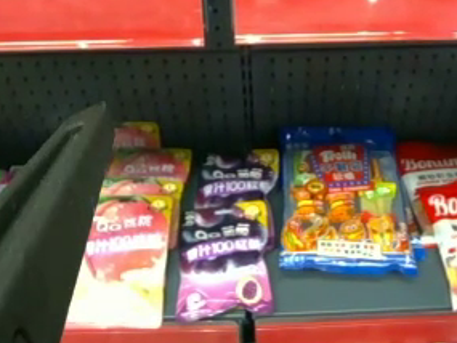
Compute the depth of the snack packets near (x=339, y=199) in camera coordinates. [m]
0.662
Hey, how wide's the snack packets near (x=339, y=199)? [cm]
15.2
